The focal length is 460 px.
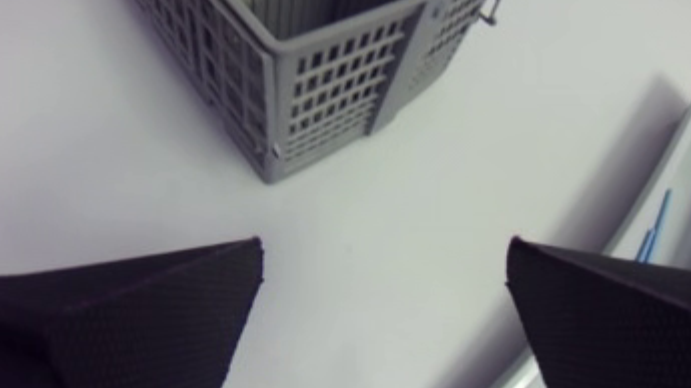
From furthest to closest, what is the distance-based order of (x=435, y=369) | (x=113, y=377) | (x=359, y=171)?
(x=359, y=171) > (x=435, y=369) > (x=113, y=377)

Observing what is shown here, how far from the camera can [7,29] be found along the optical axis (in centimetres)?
25.4

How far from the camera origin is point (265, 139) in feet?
0.632

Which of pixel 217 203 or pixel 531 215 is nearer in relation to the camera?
pixel 217 203

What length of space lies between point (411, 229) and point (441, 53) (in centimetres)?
9.8

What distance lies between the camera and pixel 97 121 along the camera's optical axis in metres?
0.242

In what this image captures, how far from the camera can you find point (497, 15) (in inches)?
13.00

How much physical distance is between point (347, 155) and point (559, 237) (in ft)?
0.458

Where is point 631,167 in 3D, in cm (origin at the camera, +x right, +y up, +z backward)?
(21.2, 1.5, -29.1)

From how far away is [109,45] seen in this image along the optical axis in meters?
0.263

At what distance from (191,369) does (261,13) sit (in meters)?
0.162

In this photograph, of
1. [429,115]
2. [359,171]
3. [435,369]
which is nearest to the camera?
[435,369]

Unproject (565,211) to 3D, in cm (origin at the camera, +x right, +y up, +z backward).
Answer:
(14.0, -1.4, -26.8)

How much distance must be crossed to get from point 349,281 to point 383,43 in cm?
12.0

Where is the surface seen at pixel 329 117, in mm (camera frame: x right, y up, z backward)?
(-7, 35, -205)

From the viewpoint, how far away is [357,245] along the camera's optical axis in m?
0.239

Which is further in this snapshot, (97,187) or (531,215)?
(531,215)

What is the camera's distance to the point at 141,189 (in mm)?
232

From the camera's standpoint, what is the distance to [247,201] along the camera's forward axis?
0.787 ft

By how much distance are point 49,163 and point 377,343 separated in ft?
0.683

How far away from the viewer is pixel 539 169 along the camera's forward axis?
277 millimetres

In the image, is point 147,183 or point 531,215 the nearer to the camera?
point 147,183
